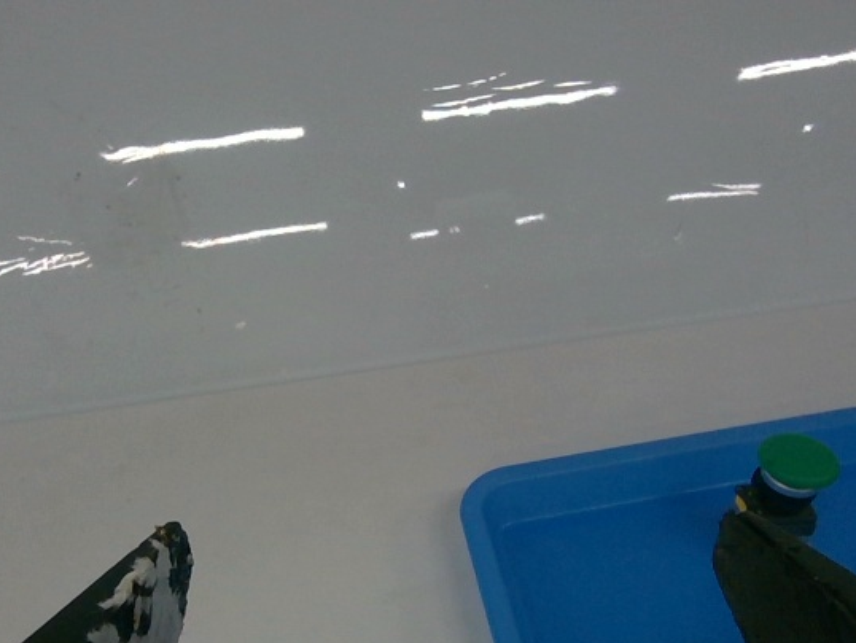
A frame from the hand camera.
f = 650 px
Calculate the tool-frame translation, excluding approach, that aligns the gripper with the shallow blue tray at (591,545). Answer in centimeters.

10.6 cm right, 20.1 cm down.

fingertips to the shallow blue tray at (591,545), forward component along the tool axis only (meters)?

About 0.212 m.

